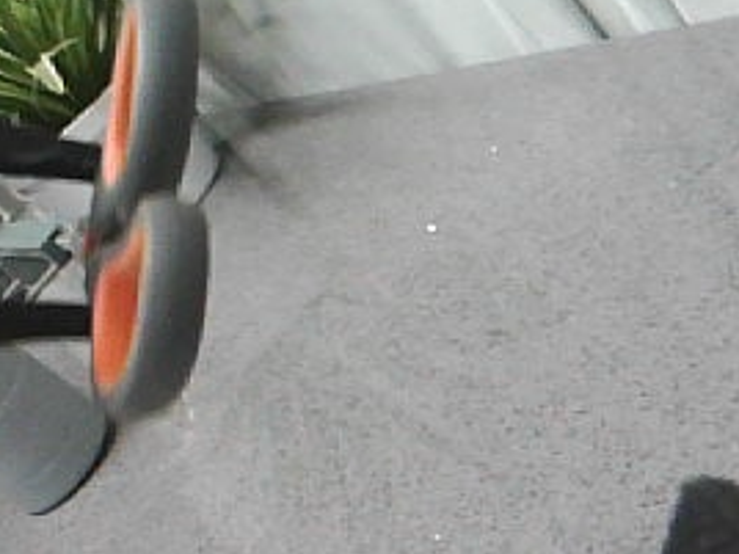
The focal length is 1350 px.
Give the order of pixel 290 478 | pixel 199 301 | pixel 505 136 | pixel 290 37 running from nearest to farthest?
pixel 199 301 < pixel 290 478 < pixel 505 136 < pixel 290 37

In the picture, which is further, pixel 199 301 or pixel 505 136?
pixel 505 136

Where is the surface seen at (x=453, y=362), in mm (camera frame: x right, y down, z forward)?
(45, 45, 722)

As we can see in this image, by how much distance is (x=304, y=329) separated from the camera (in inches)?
34.17

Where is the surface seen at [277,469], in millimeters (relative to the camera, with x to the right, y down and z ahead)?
(-52, 108, 761)

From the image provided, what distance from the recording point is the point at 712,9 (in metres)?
0.804

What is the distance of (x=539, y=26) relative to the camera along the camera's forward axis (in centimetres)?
90.7

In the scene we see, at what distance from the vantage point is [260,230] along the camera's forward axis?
1.055 m

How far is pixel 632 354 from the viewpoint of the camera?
0.628 m

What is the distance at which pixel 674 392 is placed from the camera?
1.934 feet

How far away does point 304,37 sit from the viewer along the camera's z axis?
1120mm

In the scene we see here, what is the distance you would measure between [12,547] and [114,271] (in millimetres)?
714

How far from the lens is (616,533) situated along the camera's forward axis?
54.8 cm

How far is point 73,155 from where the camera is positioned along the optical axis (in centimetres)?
30.0

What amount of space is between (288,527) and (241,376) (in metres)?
0.191

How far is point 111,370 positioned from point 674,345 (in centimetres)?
40.1

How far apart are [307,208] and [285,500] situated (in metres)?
0.341

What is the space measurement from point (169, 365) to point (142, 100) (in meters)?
0.052

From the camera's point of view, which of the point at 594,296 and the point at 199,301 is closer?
the point at 199,301

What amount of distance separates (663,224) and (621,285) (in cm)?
4.2

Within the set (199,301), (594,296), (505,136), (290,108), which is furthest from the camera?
(290,108)

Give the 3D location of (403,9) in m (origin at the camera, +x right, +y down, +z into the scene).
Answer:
(0.026, -0.200, 1.002)

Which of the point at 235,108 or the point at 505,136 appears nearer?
the point at 505,136
